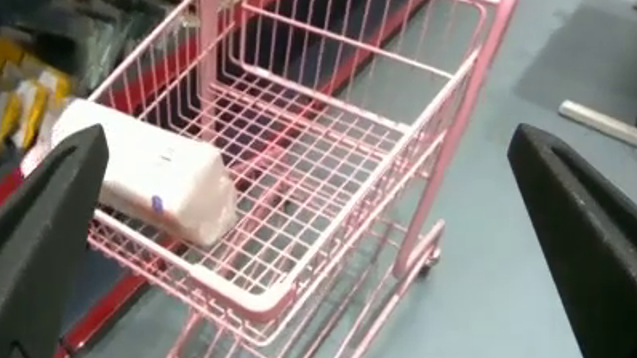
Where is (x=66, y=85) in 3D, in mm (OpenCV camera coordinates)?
(-412, -152, 813)

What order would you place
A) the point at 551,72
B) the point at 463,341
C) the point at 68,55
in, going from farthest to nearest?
the point at 551,72, the point at 463,341, the point at 68,55

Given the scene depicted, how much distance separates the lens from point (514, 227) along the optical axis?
134.7 centimetres

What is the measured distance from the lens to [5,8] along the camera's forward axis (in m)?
0.891

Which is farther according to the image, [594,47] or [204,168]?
[594,47]

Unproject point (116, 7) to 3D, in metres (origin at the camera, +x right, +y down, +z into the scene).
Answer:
(-0.389, -0.329, 0.960)

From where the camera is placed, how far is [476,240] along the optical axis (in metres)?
1.323

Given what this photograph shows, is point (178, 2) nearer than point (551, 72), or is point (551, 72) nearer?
point (178, 2)

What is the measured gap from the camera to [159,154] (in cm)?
49.8

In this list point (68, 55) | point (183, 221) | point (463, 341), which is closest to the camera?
point (183, 221)

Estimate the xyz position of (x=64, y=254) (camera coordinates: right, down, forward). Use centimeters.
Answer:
(-5.1, 1.5, 10.0)

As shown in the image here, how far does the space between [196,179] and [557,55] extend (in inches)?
63.46

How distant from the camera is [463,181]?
143.3 cm

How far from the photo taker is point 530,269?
4.187 ft

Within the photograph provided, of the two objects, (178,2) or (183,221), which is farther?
(178,2)

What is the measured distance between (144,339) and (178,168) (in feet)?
2.557

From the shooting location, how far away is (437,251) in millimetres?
1269

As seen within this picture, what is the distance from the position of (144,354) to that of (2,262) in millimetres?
1141

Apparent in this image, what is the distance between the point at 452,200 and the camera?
139.1 centimetres

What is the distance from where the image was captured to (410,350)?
115.0 cm

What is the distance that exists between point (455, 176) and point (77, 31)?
0.995 metres

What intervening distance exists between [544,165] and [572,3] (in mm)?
2124

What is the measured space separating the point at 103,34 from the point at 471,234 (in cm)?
96.0
